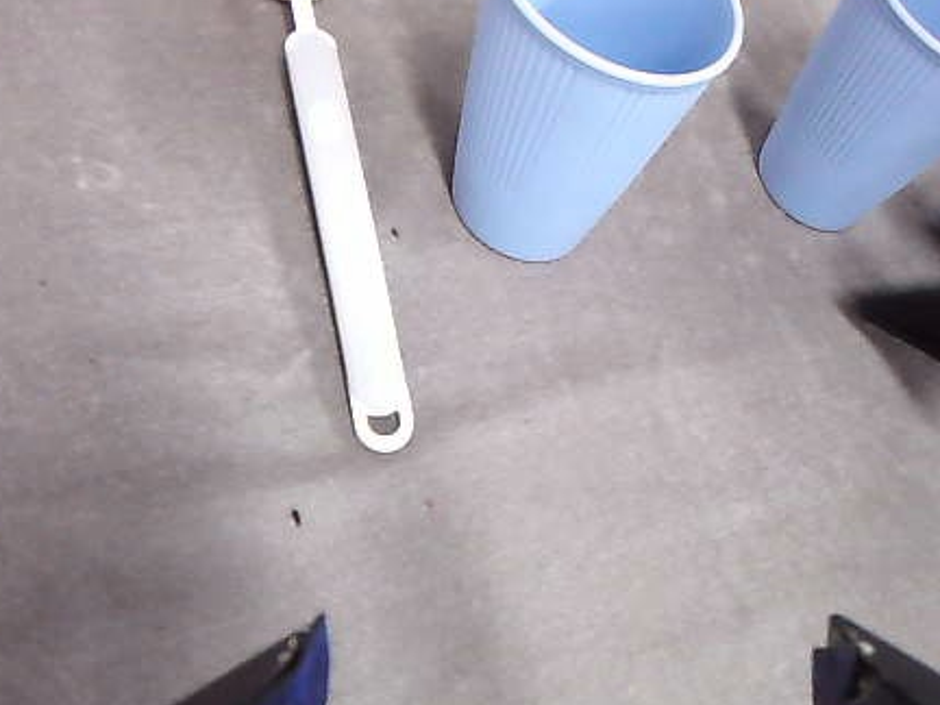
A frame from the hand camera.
The side-to-side move that centers the gripper on the brush is 79 mm to the left.
The left-right offset of the cup with respect to the end effector is 118 mm to the right.
In my own camera frame, to point at the brush I have to go up.
For pointing at the cup, the required shift in the wrist image is up.
The approach-axis offset between the TCP and the brush is 231 mm.
